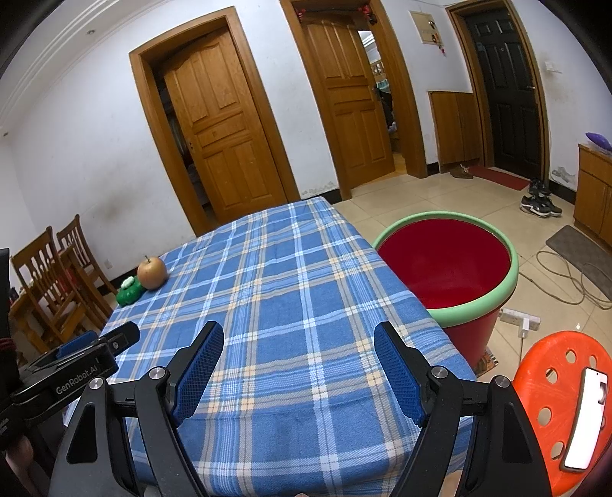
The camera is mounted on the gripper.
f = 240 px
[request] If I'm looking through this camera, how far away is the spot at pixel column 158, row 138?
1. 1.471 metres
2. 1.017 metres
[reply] 1
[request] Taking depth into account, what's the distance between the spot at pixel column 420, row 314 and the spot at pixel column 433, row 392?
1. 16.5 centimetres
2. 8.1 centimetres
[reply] 1
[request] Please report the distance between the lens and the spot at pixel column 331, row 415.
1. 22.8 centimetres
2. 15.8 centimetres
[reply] 2
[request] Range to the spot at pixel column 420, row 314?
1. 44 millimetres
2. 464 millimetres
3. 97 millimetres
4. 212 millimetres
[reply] 4
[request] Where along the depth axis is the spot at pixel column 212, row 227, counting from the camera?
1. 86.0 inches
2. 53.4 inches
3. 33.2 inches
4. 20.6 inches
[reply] 1
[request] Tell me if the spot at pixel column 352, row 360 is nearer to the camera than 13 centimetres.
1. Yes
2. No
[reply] 2
